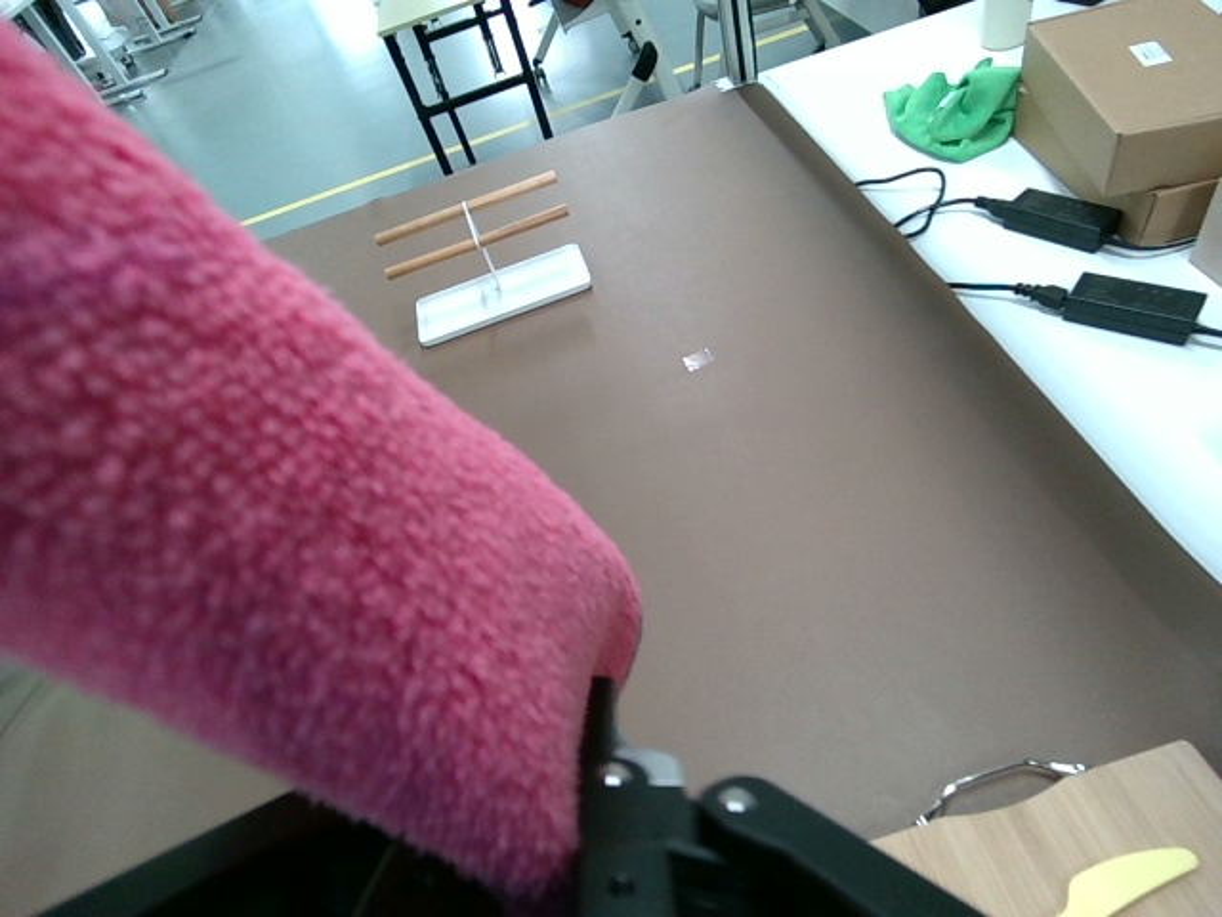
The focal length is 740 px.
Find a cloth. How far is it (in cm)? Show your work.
Pixel: (270, 545)
Edges: (84, 686), (373, 343)
Span in the image = sqrt((373 - 84)^2 + (686 - 343)^2) = 449 px
Actual span ≈ 4.8 cm
Depth = focal length * actual span / span in the image = 740 * 4.8 / 449 = 7.9 cm
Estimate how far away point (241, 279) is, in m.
0.078
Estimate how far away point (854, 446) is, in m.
0.689
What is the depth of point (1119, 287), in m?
0.707
